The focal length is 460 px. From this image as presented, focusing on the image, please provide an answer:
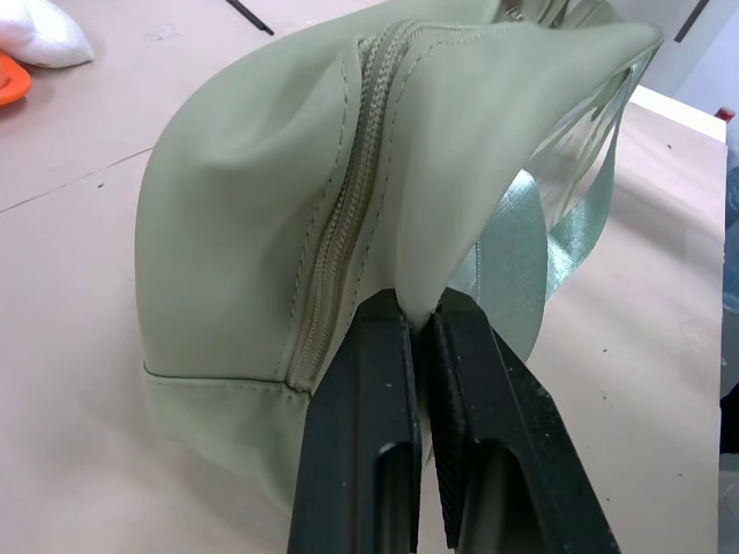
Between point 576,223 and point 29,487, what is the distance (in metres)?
0.23

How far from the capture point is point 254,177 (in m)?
0.09

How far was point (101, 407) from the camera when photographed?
0.598 feet

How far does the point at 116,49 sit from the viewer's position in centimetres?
37.3

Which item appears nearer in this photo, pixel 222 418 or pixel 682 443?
pixel 222 418

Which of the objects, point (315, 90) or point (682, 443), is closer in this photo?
point (315, 90)

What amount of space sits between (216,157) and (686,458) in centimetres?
26.2

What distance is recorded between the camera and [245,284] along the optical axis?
0.342 feet

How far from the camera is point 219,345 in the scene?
0.363 feet

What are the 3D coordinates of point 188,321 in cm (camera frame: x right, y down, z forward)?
(-4.4, 1.0, 10.7)

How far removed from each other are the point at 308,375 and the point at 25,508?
125mm

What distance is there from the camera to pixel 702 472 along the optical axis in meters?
0.23

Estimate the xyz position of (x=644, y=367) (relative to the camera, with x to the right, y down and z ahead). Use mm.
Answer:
(161, 53, 267)

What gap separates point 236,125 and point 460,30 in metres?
0.05

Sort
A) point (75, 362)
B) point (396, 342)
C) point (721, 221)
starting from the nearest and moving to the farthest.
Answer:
1. point (396, 342)
2. point (75, 362)
3. point (721, 221)

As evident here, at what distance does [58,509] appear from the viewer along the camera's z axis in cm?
15.6

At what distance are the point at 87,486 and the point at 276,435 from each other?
0.09m

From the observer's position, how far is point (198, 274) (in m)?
0.10

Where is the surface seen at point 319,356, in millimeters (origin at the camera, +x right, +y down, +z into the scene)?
(-13, 19, 113)

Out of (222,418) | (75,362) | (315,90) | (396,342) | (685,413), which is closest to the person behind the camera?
(396,342)

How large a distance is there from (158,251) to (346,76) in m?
0.06

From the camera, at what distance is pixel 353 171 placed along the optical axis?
0.09 metres

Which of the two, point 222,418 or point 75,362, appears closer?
point 222,418
